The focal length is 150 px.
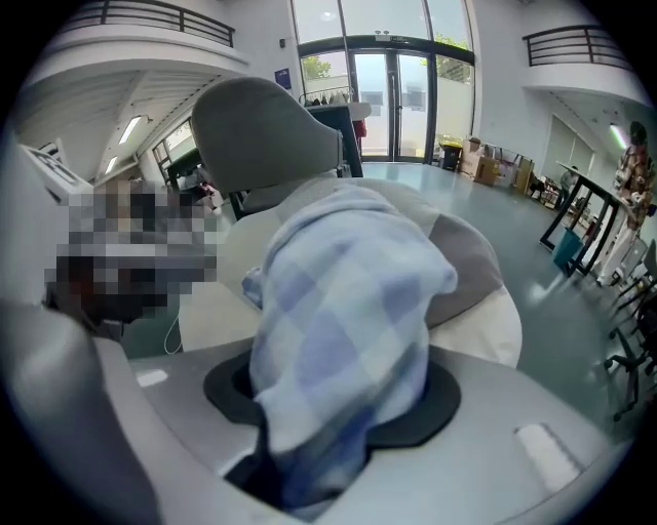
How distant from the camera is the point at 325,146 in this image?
0.36m

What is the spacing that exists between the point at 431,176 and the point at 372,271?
2.80m

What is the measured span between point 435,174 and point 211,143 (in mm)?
2988

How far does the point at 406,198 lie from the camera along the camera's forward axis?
1.249 feet

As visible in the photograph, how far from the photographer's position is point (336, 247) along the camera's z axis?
84mm

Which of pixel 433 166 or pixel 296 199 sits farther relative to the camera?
pixel 433 166

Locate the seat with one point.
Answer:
(484,318)

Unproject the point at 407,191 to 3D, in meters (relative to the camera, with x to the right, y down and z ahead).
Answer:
(0.210, -0.191, 0.389)

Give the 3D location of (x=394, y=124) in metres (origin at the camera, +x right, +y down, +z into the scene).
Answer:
(1.222, -2.629, 2.325)

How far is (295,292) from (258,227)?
368 mm

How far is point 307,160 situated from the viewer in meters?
0.36

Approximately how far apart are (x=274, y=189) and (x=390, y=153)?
3.32 metres

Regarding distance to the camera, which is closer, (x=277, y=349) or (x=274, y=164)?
(x=277, y=349)

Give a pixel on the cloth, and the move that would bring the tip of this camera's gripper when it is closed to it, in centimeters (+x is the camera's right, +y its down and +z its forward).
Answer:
(340, 276), offset (1.2, -4.4, -2.3)

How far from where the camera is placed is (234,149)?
292mm

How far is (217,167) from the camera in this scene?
33.6 cm

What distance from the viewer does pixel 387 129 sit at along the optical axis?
2.45 metres

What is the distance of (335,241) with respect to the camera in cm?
8.4

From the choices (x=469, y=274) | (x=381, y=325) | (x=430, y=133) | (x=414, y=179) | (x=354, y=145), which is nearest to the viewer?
(x=381, y=325)
